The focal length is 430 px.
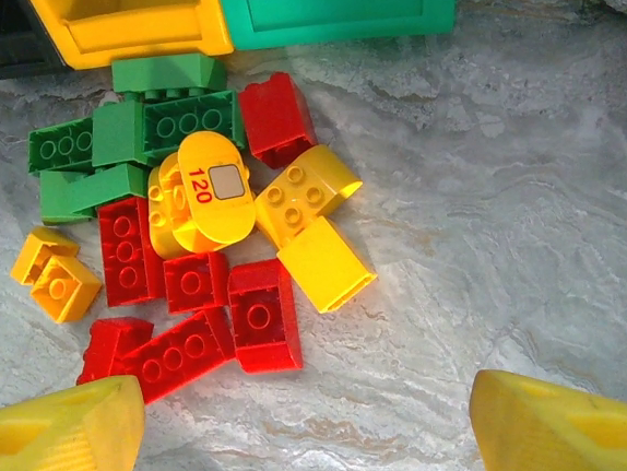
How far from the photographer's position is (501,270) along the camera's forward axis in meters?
0.219

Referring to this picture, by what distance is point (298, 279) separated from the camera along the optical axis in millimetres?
215

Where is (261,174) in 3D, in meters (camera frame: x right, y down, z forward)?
(-0.032, -0.038, 0.261)

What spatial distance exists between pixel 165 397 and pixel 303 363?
94 mm

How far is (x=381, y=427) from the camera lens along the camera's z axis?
226mm

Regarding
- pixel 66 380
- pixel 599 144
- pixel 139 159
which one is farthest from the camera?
pixel 66 380

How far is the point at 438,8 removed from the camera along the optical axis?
0.691 feet

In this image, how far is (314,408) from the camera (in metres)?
0.237

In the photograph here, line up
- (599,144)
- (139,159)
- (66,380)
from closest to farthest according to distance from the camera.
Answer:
(599,144), (139,159), (66,380)

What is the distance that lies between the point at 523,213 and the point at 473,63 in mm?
87

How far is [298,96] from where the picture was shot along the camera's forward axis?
9.39 inches

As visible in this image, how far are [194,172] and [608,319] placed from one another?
215 millimetres

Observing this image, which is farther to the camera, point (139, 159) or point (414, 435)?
point (139, 159)

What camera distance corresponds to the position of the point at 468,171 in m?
0.229

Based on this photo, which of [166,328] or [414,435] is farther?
[166,328]

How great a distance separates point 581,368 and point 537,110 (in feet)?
0.426

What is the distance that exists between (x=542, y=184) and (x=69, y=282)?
284 millimetres

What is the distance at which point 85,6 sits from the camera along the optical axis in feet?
0.904

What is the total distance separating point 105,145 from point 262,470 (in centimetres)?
21.5

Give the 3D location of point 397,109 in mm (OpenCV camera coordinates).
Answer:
(48, -72, 244)

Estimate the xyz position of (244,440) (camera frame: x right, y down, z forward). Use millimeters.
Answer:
(-40, 119, 246)

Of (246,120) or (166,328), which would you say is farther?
(166,328)

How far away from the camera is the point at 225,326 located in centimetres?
23.9
